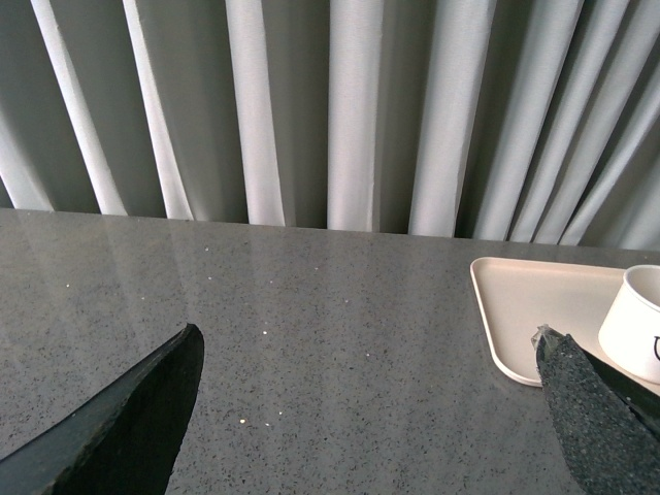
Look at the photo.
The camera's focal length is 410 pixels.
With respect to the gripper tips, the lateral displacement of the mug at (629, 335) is 27.2 centimetres right.
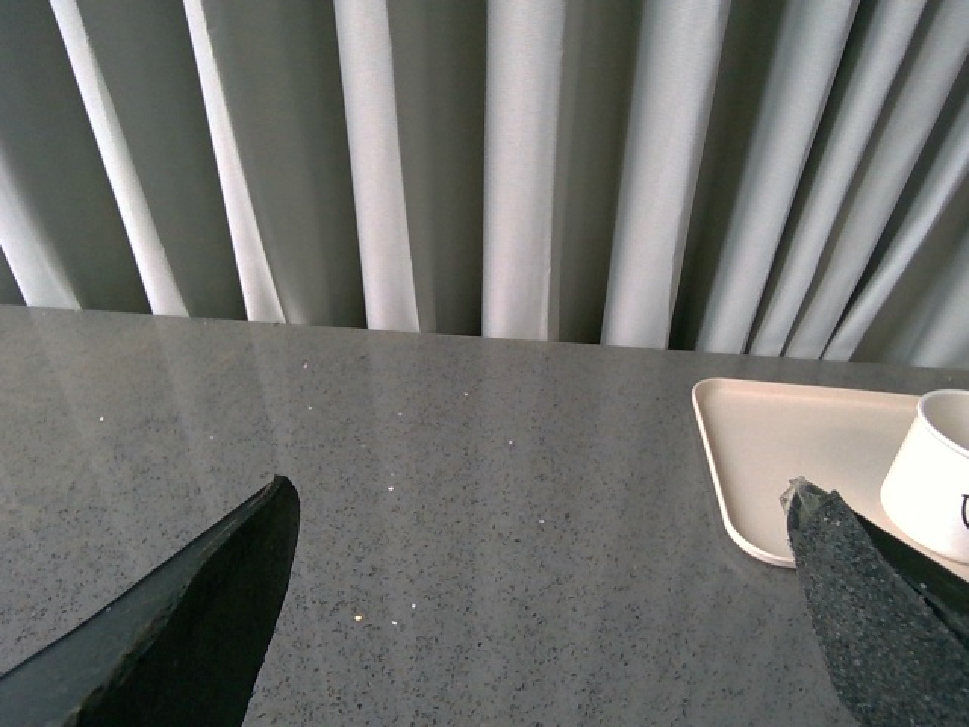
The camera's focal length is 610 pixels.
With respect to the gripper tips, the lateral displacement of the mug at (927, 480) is 27.2 centimetres right.
